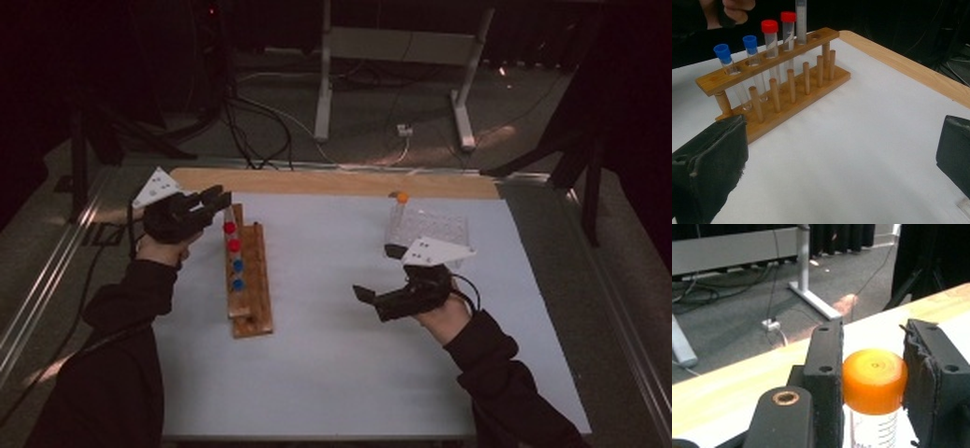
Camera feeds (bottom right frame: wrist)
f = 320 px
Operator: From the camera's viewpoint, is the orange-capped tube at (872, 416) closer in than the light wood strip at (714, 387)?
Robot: yes
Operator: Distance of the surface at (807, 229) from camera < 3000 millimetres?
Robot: yes
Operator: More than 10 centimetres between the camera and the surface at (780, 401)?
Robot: no
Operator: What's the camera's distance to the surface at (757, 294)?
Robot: 196.3 centimetres
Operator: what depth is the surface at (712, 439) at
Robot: 29.2 centimetres
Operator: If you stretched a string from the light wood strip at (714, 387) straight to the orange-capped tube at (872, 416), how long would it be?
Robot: 31.8 centimetres
